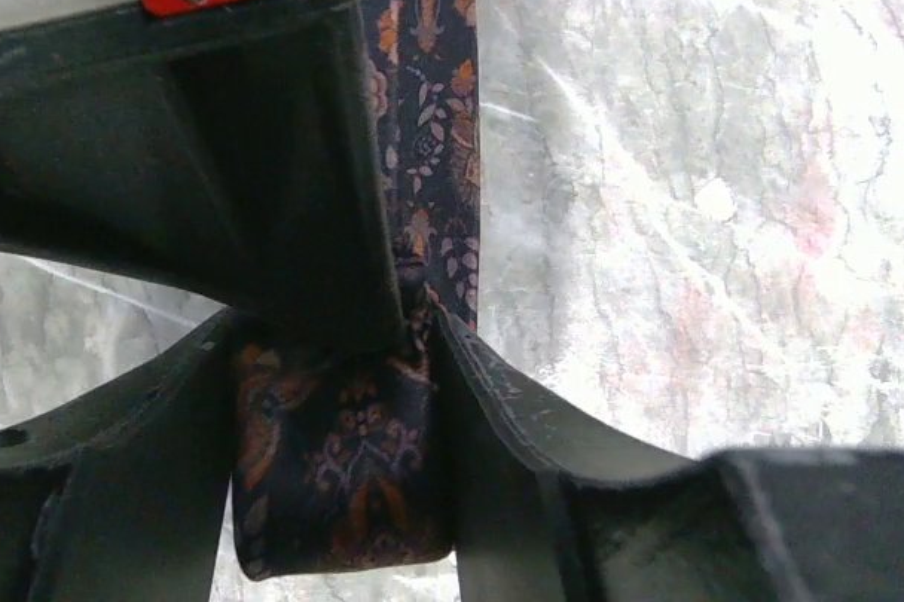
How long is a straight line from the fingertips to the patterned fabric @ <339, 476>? 1.5 inches.
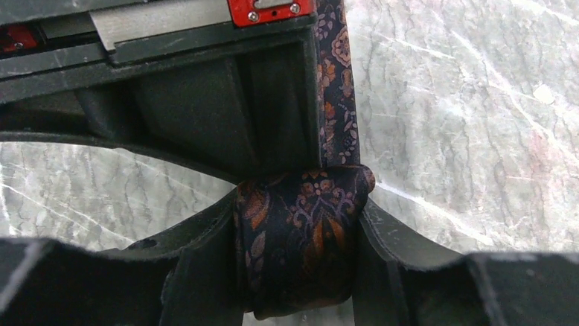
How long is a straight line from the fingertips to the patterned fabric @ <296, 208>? 1.6 inches.
